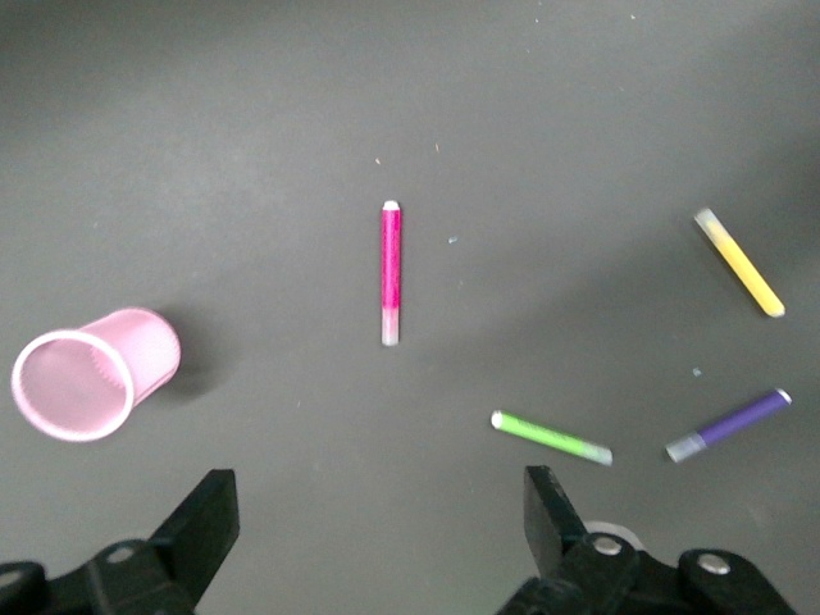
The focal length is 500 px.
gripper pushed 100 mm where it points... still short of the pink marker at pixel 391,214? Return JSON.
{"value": true}
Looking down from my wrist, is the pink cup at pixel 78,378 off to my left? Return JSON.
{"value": true}
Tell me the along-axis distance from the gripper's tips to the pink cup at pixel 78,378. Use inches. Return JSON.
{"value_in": 11.0}
